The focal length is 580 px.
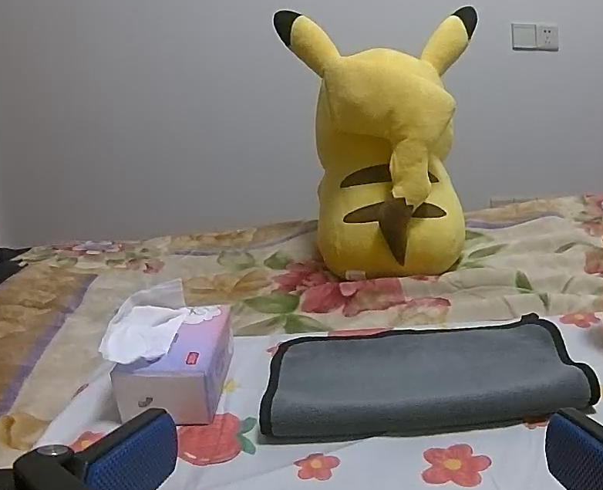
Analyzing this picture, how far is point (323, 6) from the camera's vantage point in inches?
68.98

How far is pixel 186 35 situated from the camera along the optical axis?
177.4cm

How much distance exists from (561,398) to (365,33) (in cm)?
155.8

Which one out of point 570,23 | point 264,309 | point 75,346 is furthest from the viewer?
point 570,23

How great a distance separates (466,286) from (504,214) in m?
0.377

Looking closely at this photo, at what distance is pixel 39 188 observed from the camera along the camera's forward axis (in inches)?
75.36

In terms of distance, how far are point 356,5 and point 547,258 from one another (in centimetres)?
119.1

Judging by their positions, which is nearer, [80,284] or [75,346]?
[75,346]

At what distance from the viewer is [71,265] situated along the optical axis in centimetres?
99.6

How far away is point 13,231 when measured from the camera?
6.421 feet

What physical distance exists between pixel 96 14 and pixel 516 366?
1766 mm

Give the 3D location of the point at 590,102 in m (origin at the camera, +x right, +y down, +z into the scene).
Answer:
(1.010, -0.525, 1.814)

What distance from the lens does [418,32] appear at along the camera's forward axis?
177.2 centimetres

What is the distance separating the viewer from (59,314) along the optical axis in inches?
31.32

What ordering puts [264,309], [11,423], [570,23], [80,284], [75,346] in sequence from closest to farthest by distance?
[11,423] < [75,346] < [264,309] < [80,284] < [570,23]

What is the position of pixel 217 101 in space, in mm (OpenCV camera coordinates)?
(-279, -469, 1833)

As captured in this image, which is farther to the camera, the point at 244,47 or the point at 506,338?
the point at 244,47

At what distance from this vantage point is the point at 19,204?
1.931m

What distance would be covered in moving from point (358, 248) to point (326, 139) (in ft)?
0.635

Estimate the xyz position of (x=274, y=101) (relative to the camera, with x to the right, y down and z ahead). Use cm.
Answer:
(-9.4, -46.7, 183.5)

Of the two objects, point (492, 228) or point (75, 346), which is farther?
point (492, 228)

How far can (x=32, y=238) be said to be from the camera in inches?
77.34

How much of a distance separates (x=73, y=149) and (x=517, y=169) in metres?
1.548
